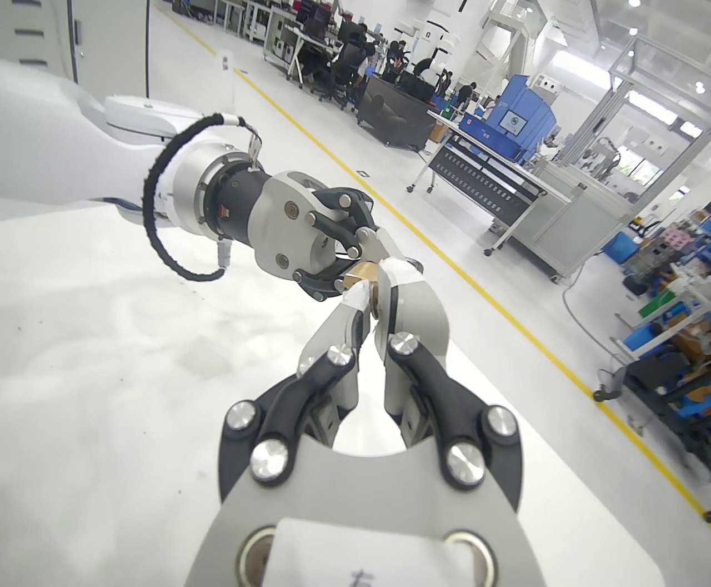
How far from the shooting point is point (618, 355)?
2028 millimetres

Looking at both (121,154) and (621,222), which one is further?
(621,222)

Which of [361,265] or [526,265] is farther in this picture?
[526,265]

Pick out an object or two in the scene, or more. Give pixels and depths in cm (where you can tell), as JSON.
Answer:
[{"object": "long grey workbench", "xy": [499, 189], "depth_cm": 236.0}, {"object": "blue machine", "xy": [522, 105]}]

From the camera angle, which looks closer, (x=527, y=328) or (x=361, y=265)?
(x=361, y=265)

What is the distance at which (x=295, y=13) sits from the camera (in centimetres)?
417.2

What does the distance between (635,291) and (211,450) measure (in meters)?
4.733

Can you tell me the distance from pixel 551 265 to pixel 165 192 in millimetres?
3175

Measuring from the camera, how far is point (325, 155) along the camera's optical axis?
2.720 m

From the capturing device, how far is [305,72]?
14.468 ft

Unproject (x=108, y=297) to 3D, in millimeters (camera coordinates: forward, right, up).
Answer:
(324, -330, -19)

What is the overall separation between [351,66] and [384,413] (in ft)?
16.896

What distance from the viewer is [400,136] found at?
382.5 cm

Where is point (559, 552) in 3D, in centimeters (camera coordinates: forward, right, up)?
(30.9, 25.1, -34.6)

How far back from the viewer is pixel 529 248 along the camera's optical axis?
2.726 meters

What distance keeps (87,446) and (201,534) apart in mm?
137

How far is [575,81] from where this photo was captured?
4.434 metres

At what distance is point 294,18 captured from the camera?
13.606 feet
